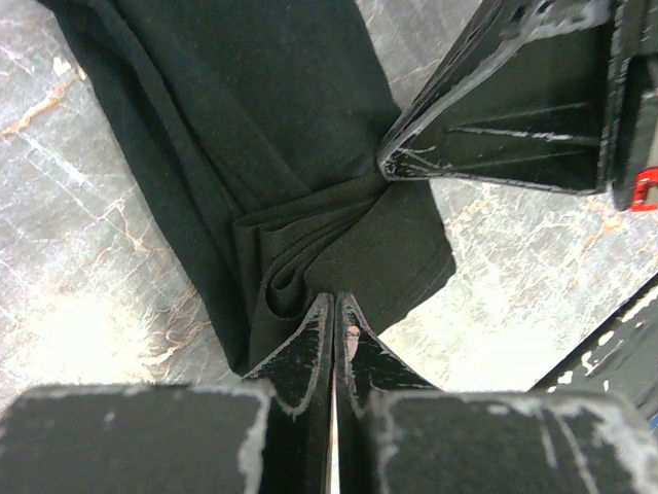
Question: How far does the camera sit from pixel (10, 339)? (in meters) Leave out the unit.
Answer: 0.144

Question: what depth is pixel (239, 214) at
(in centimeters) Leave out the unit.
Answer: 16.3

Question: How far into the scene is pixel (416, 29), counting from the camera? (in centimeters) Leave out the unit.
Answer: 19.5

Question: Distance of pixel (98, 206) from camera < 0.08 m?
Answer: No

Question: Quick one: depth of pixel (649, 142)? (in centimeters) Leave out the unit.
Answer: 11.2

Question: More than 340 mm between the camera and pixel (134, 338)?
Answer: No

